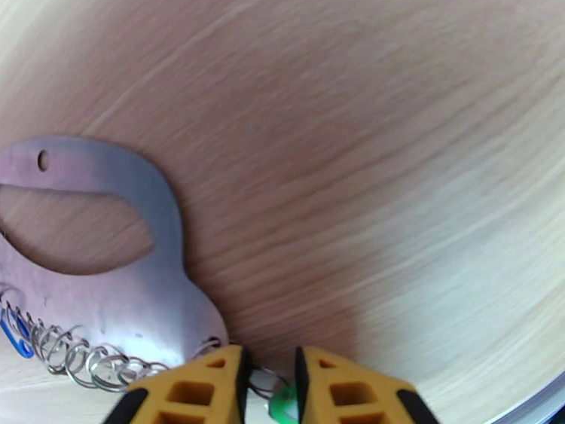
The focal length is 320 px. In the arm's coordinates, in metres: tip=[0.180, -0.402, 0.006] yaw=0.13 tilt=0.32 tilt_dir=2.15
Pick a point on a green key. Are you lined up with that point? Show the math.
Green key: at (282, 404)
Going straight down, the gripper lands at: (279, 354)
Gap right in the picture ≈ 0.002 m
Gap up in the picture ≈ -0.013 m
Picture right, in the arm's axes = (cos(yaw), sin(yaw)) = (cos(0.13), sin(0.13)) = (0.992, 0.130)
Picture up, in the arm's axes = (-sin(yaw), cos(yaw)) = (-0.130, 0.992)
Move = gap right × picture right + gap up × picture up = 0.002 × (0.992, 0.130) + (-0.013) × (-0.130, 0.992) = (0.004, -0.013) m
New position = tip + move = (0.180, -0.402) + (0.004, -0.013) = (0.184, -0.415) m
Distance to move = √(0.004² + (-0.013)²) = 0.014 m
Lined up (within 0.02 m)? 0.014 < 0.02, so yes
